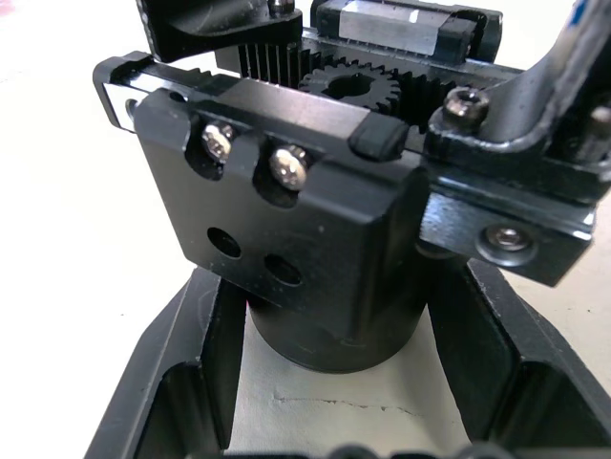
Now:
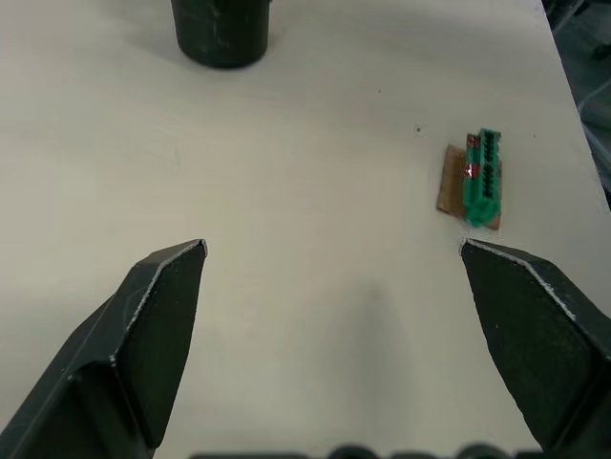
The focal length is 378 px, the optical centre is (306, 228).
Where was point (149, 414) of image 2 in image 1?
on the gripper
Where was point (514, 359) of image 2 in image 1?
on the gripper
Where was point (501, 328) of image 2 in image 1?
on the gripper
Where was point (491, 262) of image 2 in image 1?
on the gripper
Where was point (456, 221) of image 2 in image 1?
out of view
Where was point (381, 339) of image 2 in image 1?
out of view
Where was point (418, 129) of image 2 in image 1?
out of view
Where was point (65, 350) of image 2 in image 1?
on the gripper
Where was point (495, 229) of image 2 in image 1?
out of view
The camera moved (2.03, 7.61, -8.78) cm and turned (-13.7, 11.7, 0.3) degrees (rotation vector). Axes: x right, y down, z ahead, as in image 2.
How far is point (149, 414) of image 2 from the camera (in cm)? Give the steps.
In image 1: it moves with the camera, so can't triangulate
Depth ≈ 6.5 cm
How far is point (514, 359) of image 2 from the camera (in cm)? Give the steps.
In image 1: it moves with the camera, so can't triangulate
Depth ≈ 7.7 cm
